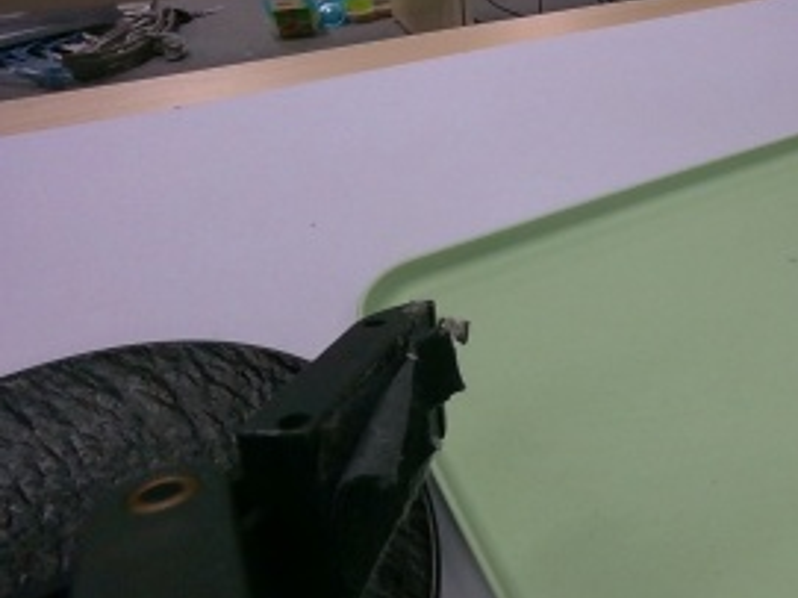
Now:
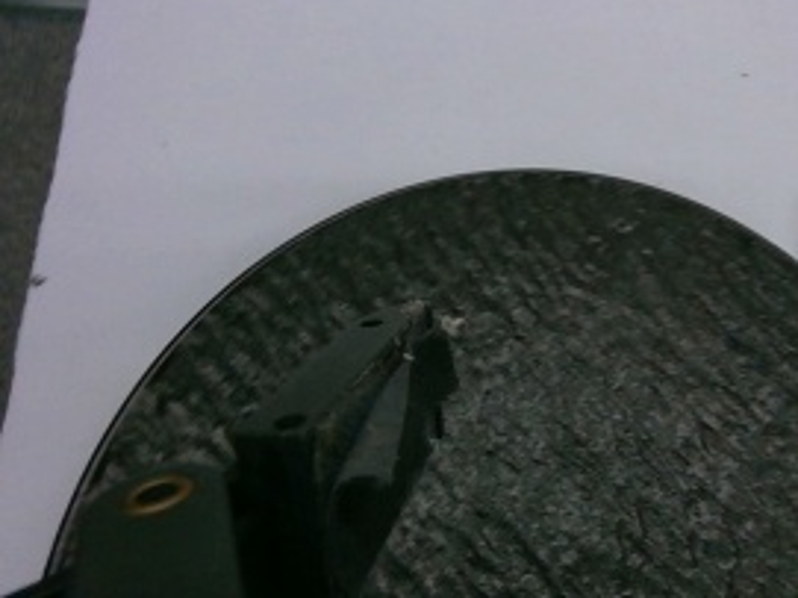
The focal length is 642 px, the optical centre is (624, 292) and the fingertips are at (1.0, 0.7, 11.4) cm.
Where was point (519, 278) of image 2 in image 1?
[31, 454]
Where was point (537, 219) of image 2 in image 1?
[46, 402]
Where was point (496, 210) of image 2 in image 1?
[3, 406]
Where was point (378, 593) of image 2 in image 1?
out of view
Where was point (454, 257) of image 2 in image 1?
out of view
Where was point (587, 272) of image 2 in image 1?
[101, 429]
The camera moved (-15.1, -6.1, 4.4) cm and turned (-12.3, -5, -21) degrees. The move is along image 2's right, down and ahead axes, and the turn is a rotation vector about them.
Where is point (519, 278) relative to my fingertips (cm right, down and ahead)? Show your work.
In image 1: (31, 454)
Lens distortion: small
Without the rotation = (31, 454) rotated by (12.3, 5, 21) degrees = (131, 113)
Disparity in x = 131 − 519 = -388 px
Pixels from centre = 131 − 624 = -493 px
Depth = (focal length × move right − pixels from centre × move ahead) / disparity = (642 × (-15.1) − (-493) × 4.4) / (-388) = (-9694.2 − (-2169.2)) / (-388) = -7525 / (-388) = 19.4 cm
Right of the camera = (x − centre x) × depth / focal length = (519 − 624) × 19.4 / 642 = -3.2 cm
Down from the camera = (y − centre y) × depth / focal length = (278 − 292) × 19.4 / 642 = -0.4 cm
From the fingertips = (right, down, depth) − fingertips = (-3.2, -0.4, 19.4) − (1.0, 0.7, 11.4) = (-4.2, -1.1, 8.0) cm
If I closed now, would that point be between the fingertips? no
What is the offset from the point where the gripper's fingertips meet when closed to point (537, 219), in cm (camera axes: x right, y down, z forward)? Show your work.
In image 1: (46, 402)
Lens distortion: small
Without the rotation = (46, 402) rotated by (12.3, 5, 21) degrees = (153, 70)
Disparity in x = 153 − 537 = -384 px
Pixels from centre = 153 − 624 = -471 px
Depth = (focal length × move right − pixels from centre × move ahead) / disparity = (642 × (-15.1) − (-471) × 4.4) / (-384) = (-9694.2 − (-2072.4)) / (-384) = -7621.8 / (-384) = 19.8 cm
Right of the camera = (x − centre x) × depth / focal length = (537 − 624) × 19.8 / 642 = -2.7 cm
Down from the camera = (y − centre y) × depth / focal length = (219 − 292) × 19.8 / 642 = -2.3 cm
From the fingertips = (right, down, depth) − fingertips = (-2.7, -2.3, 19.8) − (1.0, 0.7, 11.4) = (-3.7, -3.0, 8.4) cm
If I closed now, would that point be between the fingertips? no
